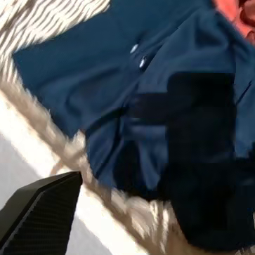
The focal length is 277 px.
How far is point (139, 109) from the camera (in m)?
0.249
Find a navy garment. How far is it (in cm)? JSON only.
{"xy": [175, 116], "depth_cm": 24.4}
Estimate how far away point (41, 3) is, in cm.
21.9
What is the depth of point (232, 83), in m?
0.241
